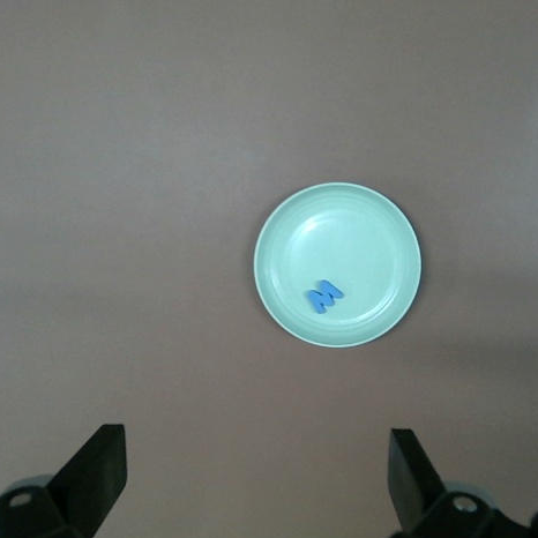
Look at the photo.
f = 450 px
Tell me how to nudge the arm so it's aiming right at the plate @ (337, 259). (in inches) Right: 2.9 in, then up: 2.2 in.
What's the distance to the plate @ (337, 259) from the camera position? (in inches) ~21.9 in.
